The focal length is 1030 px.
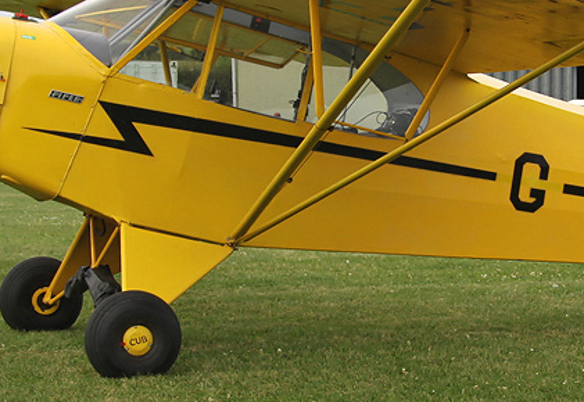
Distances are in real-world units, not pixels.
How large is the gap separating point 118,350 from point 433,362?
189 cm

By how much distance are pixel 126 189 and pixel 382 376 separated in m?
1.88

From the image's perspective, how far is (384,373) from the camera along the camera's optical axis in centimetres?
613

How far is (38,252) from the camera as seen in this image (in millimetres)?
11910

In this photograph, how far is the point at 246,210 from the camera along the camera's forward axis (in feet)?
21.5

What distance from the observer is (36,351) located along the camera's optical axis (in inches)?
269

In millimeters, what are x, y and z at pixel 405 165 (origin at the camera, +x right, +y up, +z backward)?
(763, 238, -6885)

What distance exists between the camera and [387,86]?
6.91m

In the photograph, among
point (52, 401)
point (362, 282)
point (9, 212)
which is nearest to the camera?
point (52, 401)

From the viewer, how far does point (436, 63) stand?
7.13 metres

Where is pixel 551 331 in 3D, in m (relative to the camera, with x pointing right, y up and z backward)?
(1.90, -0.97, -7.42)

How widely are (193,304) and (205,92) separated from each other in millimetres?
2653

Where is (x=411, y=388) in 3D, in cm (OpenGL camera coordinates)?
(67, -105, -574)

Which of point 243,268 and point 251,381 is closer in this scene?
point 251,381

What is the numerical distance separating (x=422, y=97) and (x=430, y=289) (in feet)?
9.82

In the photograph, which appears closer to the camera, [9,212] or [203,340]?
[203,340]

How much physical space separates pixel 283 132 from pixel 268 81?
1.14 feet

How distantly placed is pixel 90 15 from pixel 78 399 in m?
2.37

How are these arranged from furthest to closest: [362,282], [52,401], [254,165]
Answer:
[362,282]
[254,165]
[52,401]

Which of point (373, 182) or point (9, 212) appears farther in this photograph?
point (9, 212)

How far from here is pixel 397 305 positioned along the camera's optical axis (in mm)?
8647

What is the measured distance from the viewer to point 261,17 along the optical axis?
21.5 ft

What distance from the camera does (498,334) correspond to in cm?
733
